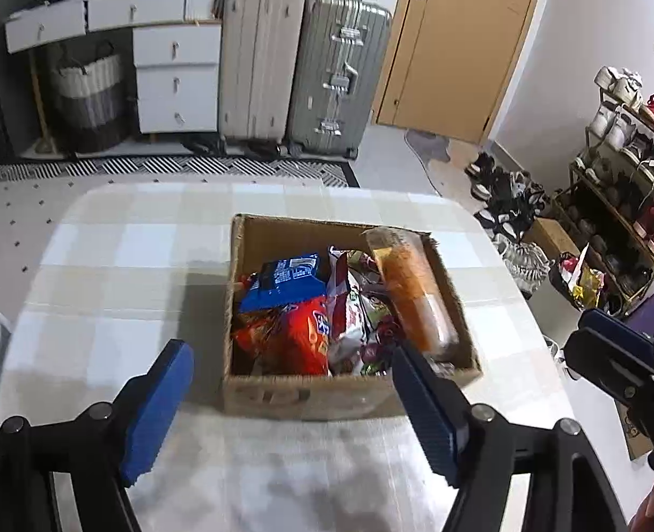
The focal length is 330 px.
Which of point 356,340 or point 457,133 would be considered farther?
point 457,133

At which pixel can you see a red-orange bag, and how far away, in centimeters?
(295, 334), 25.1 centimeters

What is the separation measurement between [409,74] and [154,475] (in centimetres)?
254.0

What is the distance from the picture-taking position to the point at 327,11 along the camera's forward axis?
1107mm

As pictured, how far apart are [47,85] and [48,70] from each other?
0.307ft

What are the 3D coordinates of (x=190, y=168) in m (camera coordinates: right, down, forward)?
(-0.666, -0.481, 1.479)

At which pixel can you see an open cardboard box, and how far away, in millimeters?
(345, 395), 231 millimeters

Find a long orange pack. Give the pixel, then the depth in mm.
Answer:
(414,290), 288 mm

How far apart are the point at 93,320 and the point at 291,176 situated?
1.382m

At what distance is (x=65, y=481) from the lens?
0.185m

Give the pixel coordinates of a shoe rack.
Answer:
[639, 178]

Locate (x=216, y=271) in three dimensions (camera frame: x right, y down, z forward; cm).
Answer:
(-14.5, 0.8, 41.7)

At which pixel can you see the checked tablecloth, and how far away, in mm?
(114, 264), 379 mm

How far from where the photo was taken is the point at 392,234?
1.074 ft

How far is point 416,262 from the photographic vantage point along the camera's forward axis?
303 mm

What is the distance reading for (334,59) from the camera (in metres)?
1.309

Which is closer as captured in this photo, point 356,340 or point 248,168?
point 356,340

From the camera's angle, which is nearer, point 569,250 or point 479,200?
point 569,250

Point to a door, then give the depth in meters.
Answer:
(456, 22), 1.751 meters

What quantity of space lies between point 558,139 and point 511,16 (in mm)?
1029

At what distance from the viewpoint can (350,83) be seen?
142.1 cm

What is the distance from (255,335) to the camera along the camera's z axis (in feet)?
0.889

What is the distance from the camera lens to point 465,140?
260.0 centimetres
